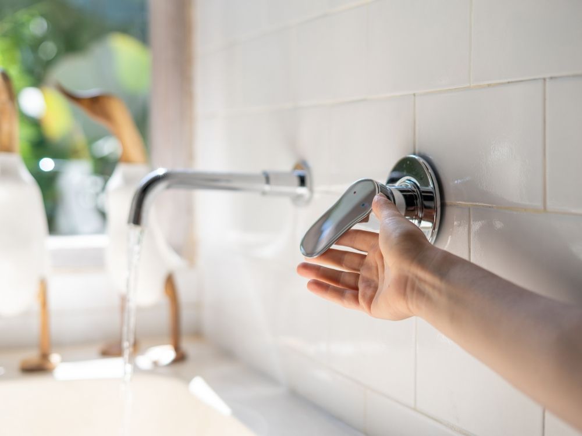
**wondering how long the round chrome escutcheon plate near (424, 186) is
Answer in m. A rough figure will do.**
0.07

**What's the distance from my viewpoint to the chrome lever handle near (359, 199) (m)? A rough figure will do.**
0.72

